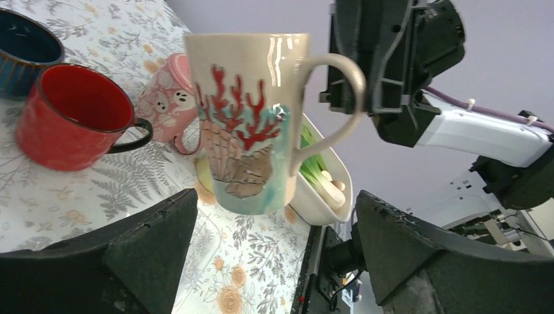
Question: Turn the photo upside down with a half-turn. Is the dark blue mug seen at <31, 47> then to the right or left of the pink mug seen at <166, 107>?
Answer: right

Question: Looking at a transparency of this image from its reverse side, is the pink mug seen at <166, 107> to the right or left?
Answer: right

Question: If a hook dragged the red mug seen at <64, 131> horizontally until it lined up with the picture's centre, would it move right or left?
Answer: right

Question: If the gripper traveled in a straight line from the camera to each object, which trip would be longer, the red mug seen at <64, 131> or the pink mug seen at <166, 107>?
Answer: the pink mug

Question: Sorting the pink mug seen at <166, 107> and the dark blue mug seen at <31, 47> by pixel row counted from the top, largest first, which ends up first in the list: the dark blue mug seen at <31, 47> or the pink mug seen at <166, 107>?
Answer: the pink mug

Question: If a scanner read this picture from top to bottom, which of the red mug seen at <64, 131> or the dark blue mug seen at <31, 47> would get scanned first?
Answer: the dark blue mug

